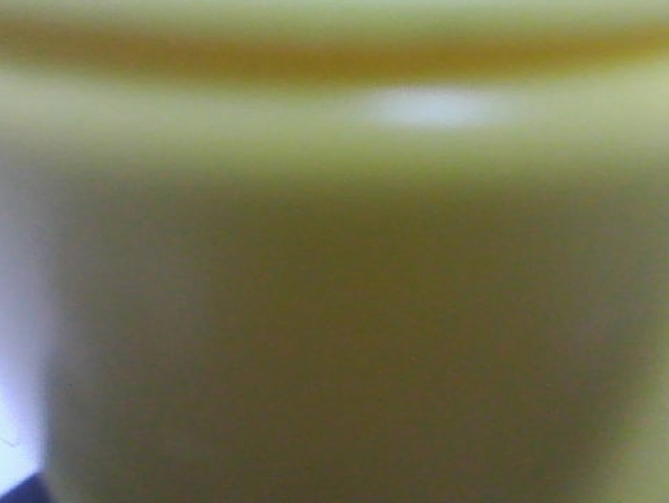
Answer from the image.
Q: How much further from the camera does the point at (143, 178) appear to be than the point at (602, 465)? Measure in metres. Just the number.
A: 0.045
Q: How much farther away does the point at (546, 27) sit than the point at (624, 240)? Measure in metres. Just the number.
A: 0.113
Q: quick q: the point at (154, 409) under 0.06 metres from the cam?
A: No
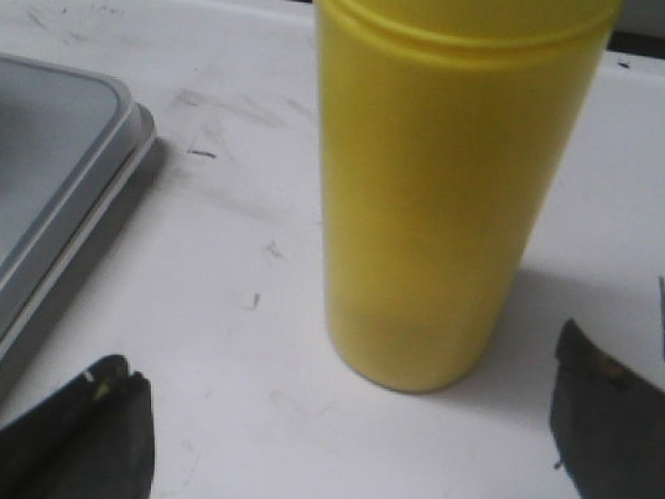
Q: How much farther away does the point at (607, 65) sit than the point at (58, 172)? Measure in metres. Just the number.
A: 0.098
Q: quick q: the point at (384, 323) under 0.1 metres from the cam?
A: No
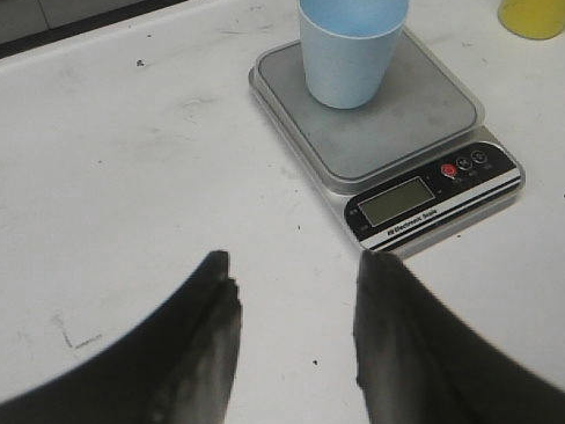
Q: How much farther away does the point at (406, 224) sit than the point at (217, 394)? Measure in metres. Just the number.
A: 0.294
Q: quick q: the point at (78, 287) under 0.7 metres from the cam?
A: Yes
